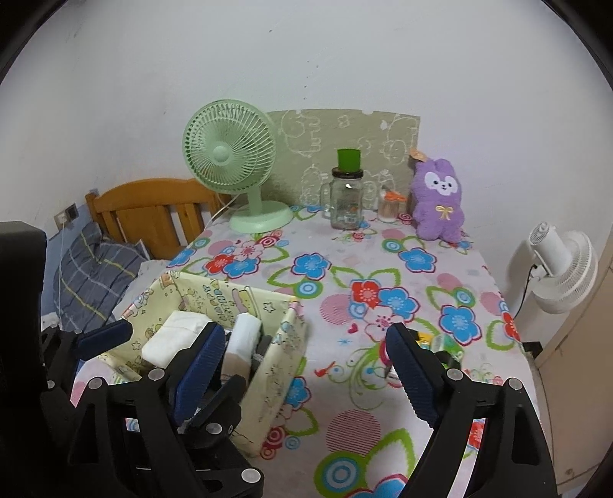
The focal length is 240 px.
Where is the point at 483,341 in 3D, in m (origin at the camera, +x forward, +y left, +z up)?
(0.268, -0.272, -0.119)

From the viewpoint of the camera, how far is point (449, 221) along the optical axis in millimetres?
467

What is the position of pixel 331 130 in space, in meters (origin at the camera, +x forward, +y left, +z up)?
(0.551, -0.072, 0.348)

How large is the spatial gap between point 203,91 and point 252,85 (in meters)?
0.166

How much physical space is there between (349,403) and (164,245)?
3.138 ft

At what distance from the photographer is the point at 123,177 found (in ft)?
2.525

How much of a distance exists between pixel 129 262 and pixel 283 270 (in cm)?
77.2

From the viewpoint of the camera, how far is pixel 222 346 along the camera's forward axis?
4.24 inches

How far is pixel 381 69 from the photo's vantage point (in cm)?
41.9

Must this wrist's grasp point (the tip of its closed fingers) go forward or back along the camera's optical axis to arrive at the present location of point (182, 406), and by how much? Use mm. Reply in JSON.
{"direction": "back", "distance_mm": 67}

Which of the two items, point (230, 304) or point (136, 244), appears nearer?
point (230, 304)

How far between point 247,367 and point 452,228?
51.2 cm

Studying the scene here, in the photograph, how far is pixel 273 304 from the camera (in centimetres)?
25.0

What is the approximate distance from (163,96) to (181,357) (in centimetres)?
87.1

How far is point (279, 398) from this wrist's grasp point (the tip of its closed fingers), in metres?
0.135

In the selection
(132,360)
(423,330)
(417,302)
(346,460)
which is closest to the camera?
(346,460)

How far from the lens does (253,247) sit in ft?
1.681

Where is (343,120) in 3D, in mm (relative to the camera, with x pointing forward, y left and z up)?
(528, -101, 369)

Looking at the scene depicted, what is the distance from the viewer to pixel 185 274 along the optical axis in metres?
0.280

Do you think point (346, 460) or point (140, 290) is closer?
point (346, 460)

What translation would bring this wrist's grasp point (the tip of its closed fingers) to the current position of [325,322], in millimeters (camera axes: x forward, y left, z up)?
(204, -29, -50)

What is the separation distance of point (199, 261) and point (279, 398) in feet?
1.209

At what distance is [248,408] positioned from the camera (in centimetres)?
14.7

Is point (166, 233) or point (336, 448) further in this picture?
point (166, 233)

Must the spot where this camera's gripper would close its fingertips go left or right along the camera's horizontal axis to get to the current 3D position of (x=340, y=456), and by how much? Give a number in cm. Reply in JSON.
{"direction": "right", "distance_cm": 3.6}

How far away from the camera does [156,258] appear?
3.077ft

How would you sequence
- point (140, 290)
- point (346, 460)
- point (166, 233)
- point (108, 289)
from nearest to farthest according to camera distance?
point (346, 460) → point (140, 290) → point (108, 289) → point (166, 233)
